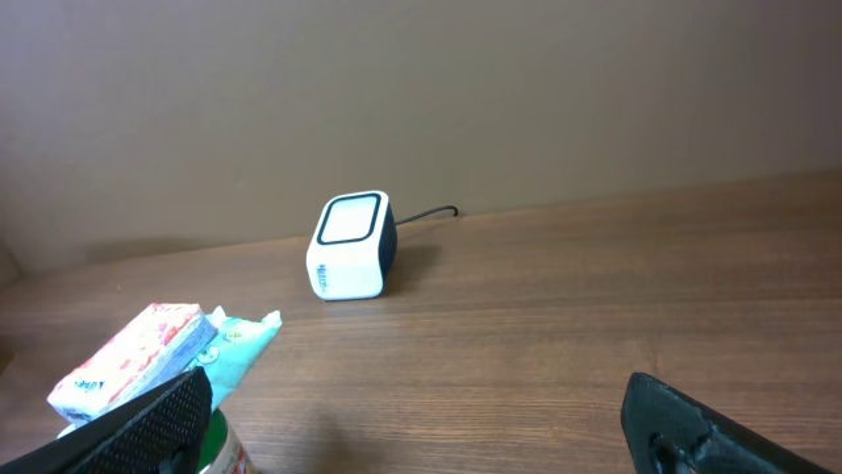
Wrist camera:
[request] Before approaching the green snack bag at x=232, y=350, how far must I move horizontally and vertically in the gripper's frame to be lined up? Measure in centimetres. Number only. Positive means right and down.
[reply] -11.4, 10.1
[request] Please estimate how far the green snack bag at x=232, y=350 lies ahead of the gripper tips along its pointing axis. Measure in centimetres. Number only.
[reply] 13.5
